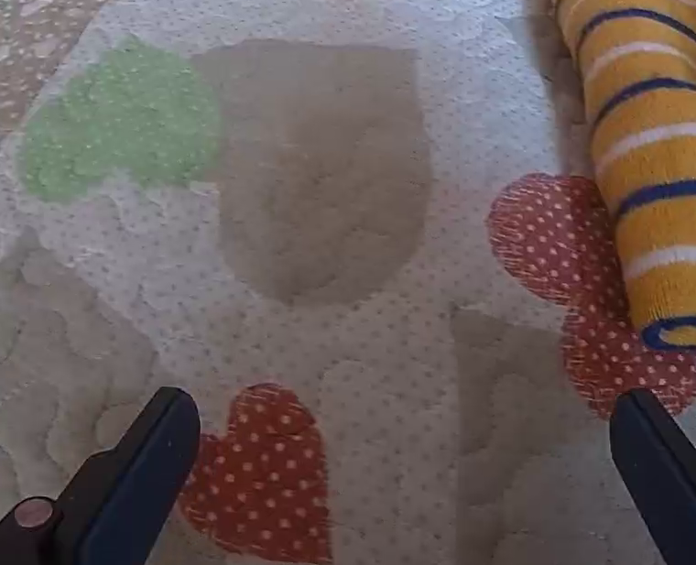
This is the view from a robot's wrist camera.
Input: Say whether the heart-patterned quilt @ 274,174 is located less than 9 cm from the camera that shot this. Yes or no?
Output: No.
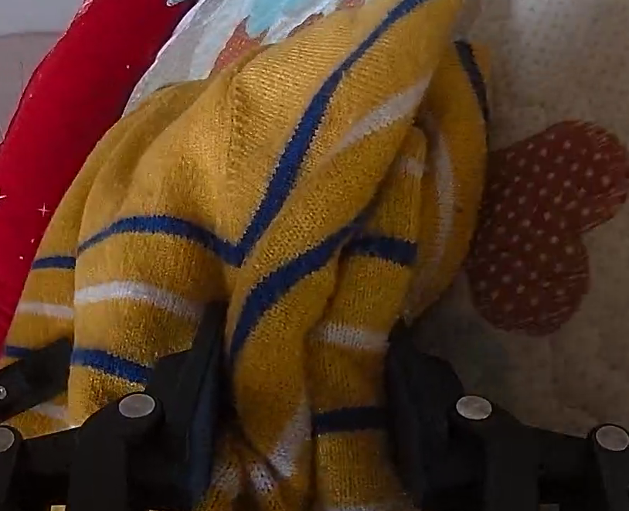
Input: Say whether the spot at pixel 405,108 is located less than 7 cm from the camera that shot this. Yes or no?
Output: No.
